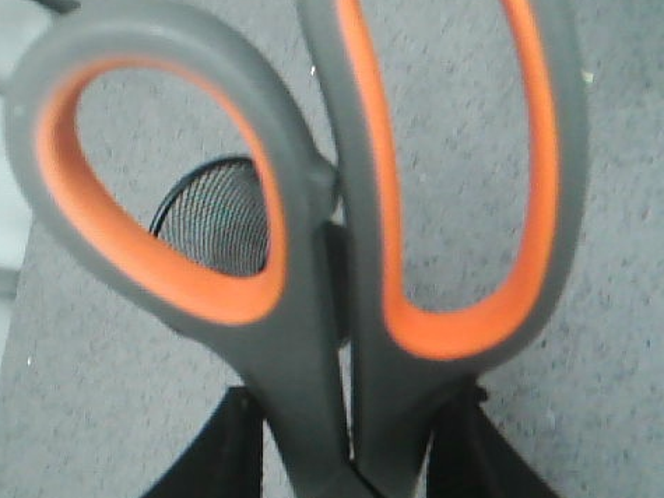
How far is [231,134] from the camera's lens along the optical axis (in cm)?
47.2

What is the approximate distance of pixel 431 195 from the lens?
1.283 feet

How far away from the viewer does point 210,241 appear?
363mm

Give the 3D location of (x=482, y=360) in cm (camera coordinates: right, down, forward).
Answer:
(2.3, 1.7, 10.5)

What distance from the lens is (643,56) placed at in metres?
0.36

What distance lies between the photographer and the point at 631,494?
0.31 metres

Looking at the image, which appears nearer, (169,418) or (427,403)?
(427,403)

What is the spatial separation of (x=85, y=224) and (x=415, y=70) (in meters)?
0.35

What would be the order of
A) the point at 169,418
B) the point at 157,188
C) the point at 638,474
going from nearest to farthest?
1. the point at 638,474
2. the point at 169,418
3. the point at 157,188

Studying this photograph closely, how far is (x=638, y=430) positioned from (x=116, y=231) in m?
0.28

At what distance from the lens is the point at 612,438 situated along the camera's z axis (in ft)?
1.03

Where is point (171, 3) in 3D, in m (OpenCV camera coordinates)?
(-0.021, -0.032, 0.091)

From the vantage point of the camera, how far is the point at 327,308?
0.10m

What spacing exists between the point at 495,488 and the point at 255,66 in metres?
0.06

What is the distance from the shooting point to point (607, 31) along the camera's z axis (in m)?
0.37

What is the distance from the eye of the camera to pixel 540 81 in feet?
0.29

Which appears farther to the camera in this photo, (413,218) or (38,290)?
(38,290)

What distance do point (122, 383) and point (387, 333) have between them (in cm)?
38.5

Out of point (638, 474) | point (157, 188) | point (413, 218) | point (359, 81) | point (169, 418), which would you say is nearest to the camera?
point (359, 81)

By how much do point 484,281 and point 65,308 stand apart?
0.985 ft

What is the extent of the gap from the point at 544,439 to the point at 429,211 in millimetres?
135

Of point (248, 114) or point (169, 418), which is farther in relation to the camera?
point (169, 418)

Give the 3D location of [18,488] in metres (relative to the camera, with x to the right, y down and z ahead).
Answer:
(-0.206, 0.158, 0.466)
